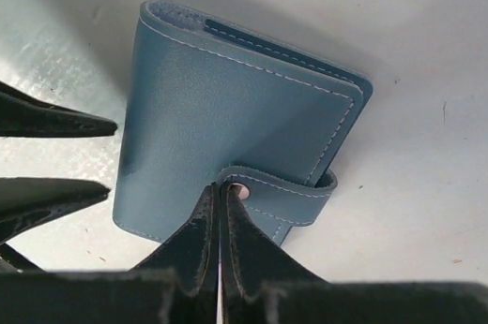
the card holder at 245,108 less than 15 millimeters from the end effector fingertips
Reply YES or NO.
NO
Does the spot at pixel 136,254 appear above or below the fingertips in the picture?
below
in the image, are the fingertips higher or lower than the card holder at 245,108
lower
